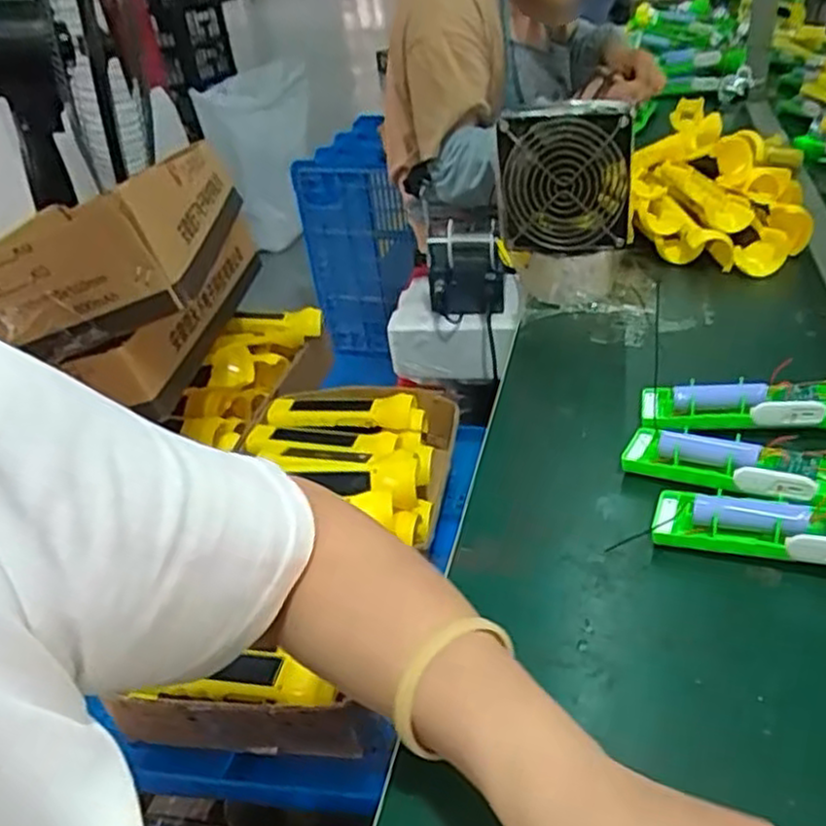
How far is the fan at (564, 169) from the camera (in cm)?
67.4
